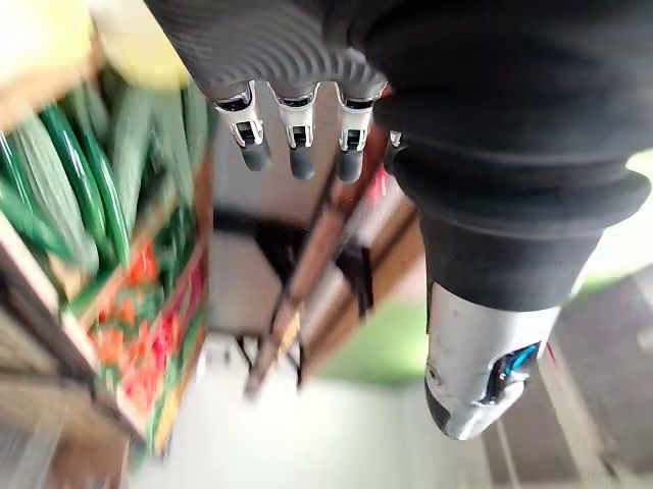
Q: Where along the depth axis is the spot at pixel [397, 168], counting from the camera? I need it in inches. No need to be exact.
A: approx. 3 in
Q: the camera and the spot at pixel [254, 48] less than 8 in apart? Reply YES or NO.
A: YES
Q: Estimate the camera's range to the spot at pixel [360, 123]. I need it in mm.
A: approx. 154 mm
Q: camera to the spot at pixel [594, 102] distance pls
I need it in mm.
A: approx. 46 mm
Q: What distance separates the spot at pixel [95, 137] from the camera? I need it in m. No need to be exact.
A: approx. 0.41 m
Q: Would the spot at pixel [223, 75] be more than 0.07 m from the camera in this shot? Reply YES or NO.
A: YES
